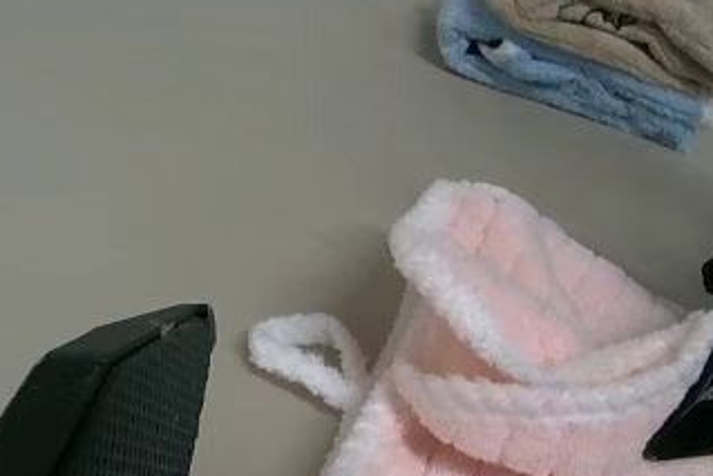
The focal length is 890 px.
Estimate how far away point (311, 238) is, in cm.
29.7
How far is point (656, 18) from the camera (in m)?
0.429
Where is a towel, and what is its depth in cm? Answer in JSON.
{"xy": [481, 48], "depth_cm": 46.0}
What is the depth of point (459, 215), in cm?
26.5
